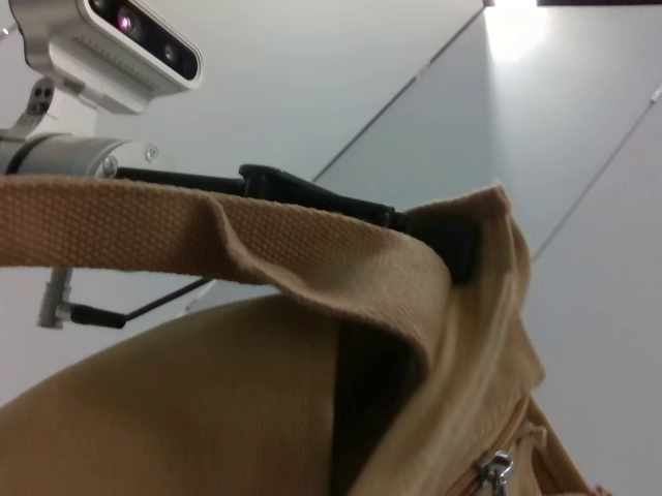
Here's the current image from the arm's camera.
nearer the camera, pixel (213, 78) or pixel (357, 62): Pixel (213, 78)
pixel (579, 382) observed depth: 23.1 inches
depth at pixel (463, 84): 40.9 inches
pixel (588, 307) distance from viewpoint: 25.2 inches
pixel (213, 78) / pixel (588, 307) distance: 21.8 inches
